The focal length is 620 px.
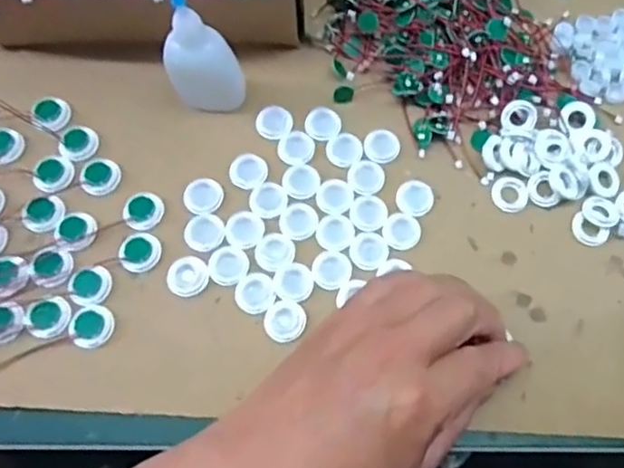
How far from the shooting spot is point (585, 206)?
37.2cm

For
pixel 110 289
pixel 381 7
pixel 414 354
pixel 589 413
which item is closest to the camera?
pixel 414 354

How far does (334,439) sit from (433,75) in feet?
0.756

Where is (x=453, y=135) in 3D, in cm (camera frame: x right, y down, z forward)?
(9.1, -6.4, 39.1)

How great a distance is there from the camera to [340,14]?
42.5cm

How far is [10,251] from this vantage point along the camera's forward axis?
0.383m

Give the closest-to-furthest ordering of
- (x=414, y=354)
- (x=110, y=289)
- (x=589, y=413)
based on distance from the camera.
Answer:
(x=414, y=354), (x=589, y=413), (x=110, y=289)

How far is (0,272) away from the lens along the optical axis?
0.370 meters

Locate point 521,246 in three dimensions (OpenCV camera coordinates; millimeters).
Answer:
(129, 8, 372)

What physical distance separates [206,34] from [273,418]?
0.685 ft

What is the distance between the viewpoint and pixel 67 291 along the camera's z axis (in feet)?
1.221

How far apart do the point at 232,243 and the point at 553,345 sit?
0.198m

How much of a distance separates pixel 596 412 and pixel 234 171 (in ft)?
0.836

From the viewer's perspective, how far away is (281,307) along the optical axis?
36.5 cm

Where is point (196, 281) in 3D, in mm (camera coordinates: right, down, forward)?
(-65, 26, 373)

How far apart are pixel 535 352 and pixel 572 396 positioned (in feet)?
0.101

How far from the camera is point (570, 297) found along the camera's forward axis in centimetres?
36.1

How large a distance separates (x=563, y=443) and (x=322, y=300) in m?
0.155

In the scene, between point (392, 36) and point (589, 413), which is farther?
point (392, 36)

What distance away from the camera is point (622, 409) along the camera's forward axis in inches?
13.28

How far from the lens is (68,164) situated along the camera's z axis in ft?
1.302

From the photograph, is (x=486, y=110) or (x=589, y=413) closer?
(x=589, y=413)

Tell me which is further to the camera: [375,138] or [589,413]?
[375,138]
